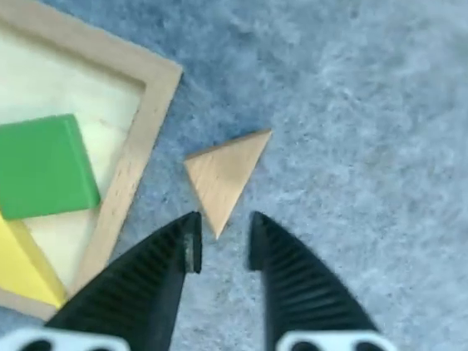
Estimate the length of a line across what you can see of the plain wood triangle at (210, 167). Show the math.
True size ≈ 2.4 cm
Edges: (189, 156), (245, 185)
Size in pixels = sqrt((245 - 189)^2 + (185 - 156)^2) = 63 px
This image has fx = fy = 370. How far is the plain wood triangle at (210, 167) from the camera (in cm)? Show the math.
Depth = focal length * true size / size in pixels = 370 * 2.4 / 63 = 14.1 cm
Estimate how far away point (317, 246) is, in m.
0.156
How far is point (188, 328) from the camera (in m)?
0.171
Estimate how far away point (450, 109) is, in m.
0.137
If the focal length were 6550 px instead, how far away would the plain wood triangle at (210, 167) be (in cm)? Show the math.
Depth = focal length * true size / size in pixels = 6550 * 2.4 / 63 = 249.5 cm
